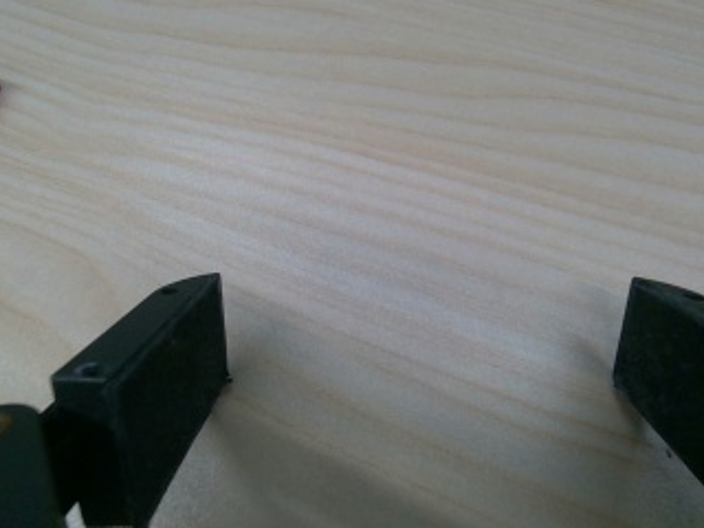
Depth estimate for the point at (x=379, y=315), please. 10.6 cm
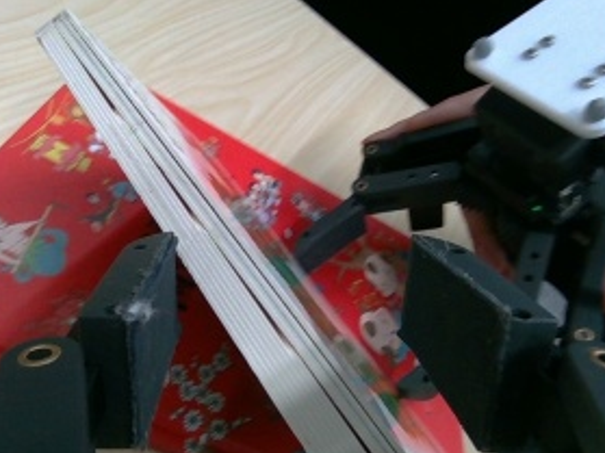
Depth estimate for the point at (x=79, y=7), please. 28.9 cm
